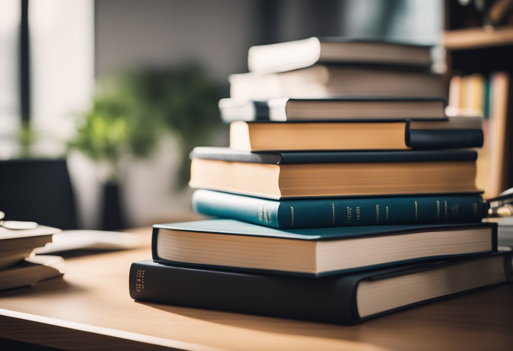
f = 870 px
The distance between the lens and the point at (511, 259) is 29.9 in.
Seen from the camera, the black book located at (333, 172) lies at a depth of 27.8 in.
The navy blue book located at (313, 244) lies at roughly 24.9 in from the camera.
